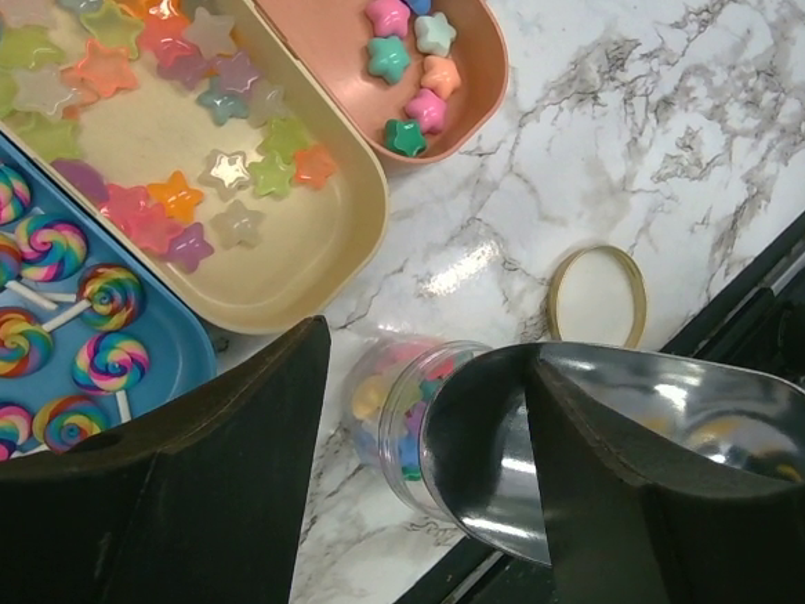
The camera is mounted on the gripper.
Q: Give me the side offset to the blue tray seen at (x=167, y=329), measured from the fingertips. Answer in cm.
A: 11.5 centimetres left
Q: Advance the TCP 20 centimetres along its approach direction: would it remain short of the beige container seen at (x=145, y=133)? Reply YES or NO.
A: NO
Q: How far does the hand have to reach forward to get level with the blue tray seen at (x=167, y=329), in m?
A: 0.060 metres
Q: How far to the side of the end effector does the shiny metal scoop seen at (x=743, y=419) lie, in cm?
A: 8.9 centimetres right
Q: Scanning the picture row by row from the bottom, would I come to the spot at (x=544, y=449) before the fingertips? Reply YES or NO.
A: YES
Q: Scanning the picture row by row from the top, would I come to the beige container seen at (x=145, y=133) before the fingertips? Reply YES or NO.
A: YES
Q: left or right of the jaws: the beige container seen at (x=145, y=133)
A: Left
